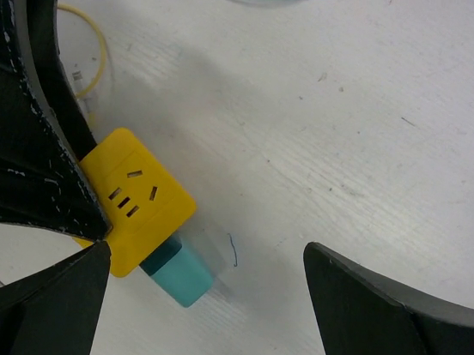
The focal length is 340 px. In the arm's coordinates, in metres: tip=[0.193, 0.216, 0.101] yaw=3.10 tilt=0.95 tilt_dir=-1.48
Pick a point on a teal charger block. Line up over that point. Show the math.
Teal charger block: at (184, 277)
Where the gripper would land: (230, 244)
Gap right in the picture ≈ -0.021 m
Gap up in the picture ≈ -0.018 m
Picture right, in the arm's axes = (cos(yaw), sin(yaw)) = (cos(3.10), sin(3.10)) = (-0.999, 0.042)
Picture up, in the arm's axes = (-sin(yaw), cos(yaw)) = (-0.042, -0.999)
Move = gap right × picture right + gap up × picture up = -0.021 × (-0.999, 0.042) + (-0.018) × (-0.042, -0.999) = (0.022, 0.017) m
Goal = tip + move = (0.193, 0.216) + (0.022, 0.017) = (0.215, 0.233) m
Distance to move = √(0.022² + 0.017²) = 0.028 m
Lined up already (within 0.02 m)? 0.028 ≥ 0.02, so no
